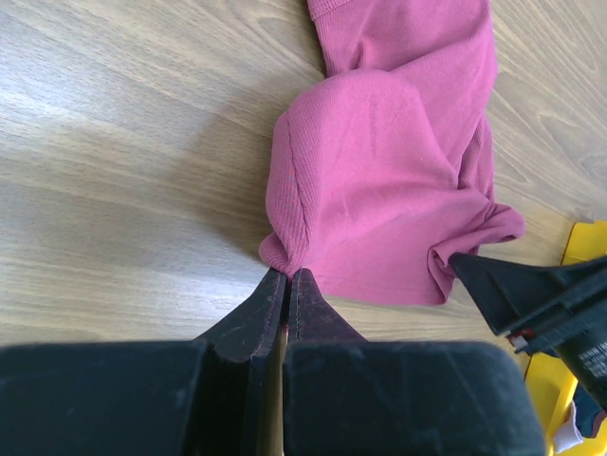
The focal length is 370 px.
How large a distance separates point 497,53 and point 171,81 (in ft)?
1.029

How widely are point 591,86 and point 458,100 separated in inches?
12.69

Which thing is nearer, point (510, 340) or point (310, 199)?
point (310, 199)

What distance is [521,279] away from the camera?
0.296 meters

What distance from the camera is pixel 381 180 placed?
27.0 cm

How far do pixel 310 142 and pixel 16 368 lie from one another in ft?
0.553

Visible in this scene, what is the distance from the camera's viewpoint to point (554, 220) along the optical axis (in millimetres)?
487

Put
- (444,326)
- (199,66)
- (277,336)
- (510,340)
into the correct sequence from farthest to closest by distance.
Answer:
(444,326) > (510,340) > (199,66) > (277,336)

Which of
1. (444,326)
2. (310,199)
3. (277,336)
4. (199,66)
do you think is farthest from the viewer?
(444,326)

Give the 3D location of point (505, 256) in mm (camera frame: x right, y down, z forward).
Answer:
(237, 28, 440)

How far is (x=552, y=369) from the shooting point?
0.501 m

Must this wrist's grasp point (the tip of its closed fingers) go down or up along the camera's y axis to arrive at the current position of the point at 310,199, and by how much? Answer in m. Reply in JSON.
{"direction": "up", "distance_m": 0.032}

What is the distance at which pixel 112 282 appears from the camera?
0.217 metres

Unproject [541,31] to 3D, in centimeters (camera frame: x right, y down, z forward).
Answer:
(24.8, -21.2, 38.7)

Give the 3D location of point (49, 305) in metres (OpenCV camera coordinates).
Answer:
(-0.141, 0.040, 0.202)

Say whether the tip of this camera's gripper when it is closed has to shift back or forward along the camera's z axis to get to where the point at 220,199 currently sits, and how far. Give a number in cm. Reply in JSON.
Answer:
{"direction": "forward", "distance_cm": 9.2}

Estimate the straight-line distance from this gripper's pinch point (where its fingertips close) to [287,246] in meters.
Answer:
0.013

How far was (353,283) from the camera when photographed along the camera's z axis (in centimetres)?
30.2

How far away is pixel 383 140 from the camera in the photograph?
0.253 m

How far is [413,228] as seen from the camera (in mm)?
313

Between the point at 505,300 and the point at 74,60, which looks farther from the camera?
the point at 505,300

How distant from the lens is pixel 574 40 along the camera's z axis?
0.424 metres

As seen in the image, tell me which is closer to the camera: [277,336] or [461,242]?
[277,336]

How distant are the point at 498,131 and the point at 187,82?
1.042ft

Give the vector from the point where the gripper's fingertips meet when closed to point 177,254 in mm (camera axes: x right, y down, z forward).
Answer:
(-75, -3, 84)

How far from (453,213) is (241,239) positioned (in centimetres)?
19.1
